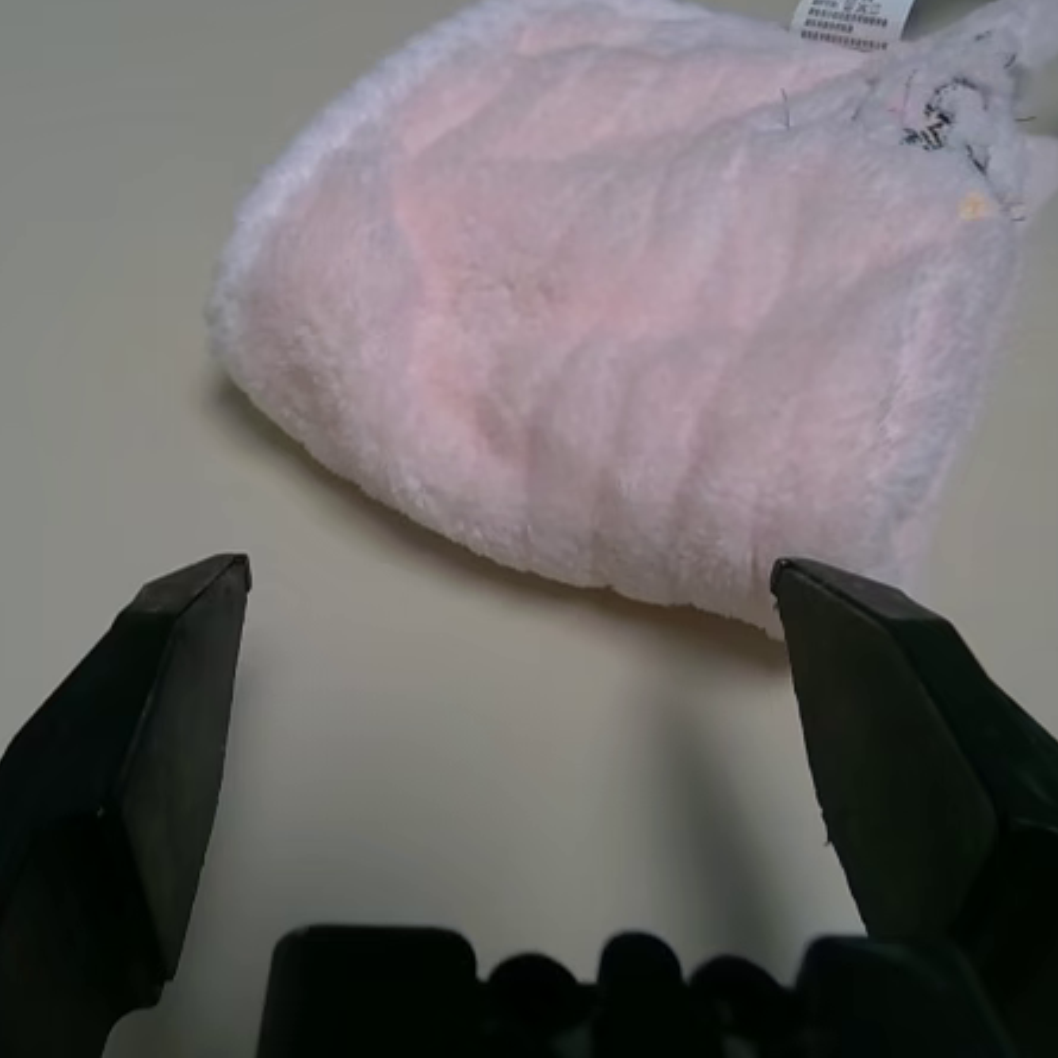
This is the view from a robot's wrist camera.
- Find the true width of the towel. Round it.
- 13 cm
